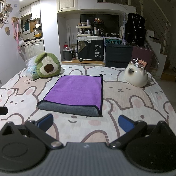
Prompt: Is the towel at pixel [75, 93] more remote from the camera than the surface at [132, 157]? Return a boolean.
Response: true

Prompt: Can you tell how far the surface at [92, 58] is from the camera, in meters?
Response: Estimated at 2.331 m.

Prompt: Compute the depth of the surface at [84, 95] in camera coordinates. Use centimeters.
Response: Estimated at 50.7 cm.

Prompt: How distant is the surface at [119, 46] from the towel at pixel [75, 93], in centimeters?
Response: The distance is about 104.3 cm.

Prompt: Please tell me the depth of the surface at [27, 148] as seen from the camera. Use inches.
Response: Approximately 1.7 in.

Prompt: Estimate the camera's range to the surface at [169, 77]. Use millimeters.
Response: Roughly 2084 mm.

